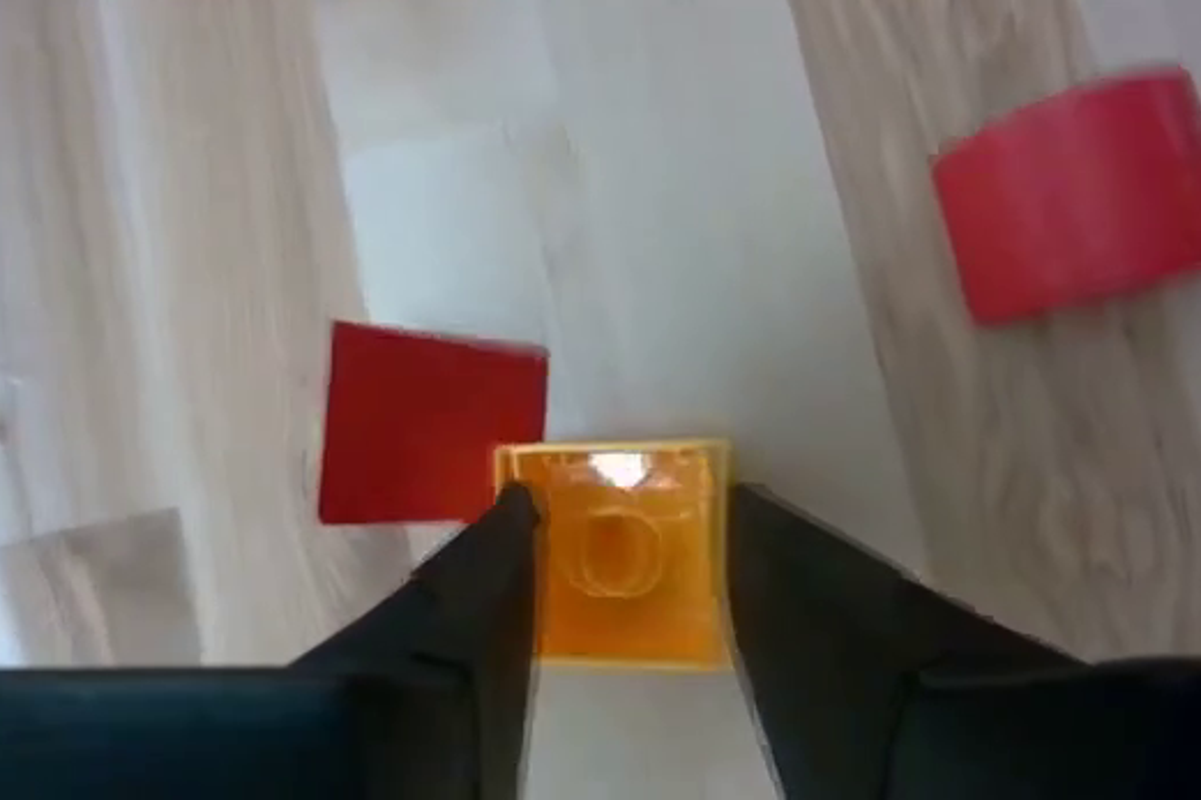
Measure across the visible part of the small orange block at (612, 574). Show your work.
Real size ≈ 3.2 cm
Endpoints: (612, 443), (612, 665)
Size in pixels = 665 - 443 = 222 px
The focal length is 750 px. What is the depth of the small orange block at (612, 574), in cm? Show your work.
Distance = focal length * real size / size in pixels = 750 * 3.2 / 222 = 10.8 cm
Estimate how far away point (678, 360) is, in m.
0.13
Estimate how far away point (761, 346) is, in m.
0.13
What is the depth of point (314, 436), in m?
0.14
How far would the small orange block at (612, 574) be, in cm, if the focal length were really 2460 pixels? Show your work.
Distance = focal length * real size / size in pixels = 2460 * 3.2 / 222 = 35.5 cm
